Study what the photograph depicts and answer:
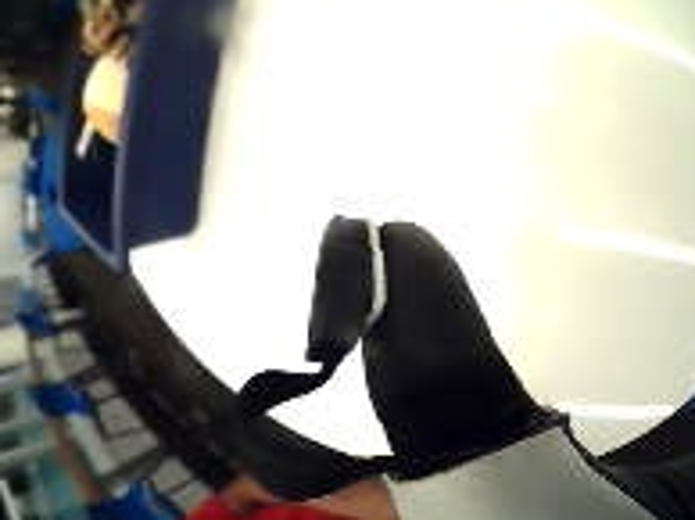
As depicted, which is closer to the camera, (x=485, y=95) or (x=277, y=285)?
(x=485, y=95)

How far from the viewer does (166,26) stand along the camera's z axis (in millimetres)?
140

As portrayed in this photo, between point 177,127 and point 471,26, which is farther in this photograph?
point 177,127

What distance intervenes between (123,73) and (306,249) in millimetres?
252

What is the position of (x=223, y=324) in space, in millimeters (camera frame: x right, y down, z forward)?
(-130, 75, 284)

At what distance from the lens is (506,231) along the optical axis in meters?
0.17

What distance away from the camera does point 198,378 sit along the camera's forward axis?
147.9 centimetres

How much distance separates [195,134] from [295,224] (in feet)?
0.44

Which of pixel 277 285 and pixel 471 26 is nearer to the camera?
pixel 471 26

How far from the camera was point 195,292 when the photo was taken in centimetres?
29.2

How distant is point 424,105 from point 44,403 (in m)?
2.01

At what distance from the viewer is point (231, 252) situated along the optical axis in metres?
0.26

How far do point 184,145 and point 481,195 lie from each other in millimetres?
249

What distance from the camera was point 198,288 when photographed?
288mm

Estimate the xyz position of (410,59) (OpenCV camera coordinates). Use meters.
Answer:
(0.051, -0.132, 0.162)

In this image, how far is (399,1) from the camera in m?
0.15

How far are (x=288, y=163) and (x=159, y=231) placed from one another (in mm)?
143

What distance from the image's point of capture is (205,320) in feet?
0.97

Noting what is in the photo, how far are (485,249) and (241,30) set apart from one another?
0.915ft

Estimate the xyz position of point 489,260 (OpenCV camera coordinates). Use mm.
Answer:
(93, 3, 181)

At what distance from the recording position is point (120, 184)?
0.547ft
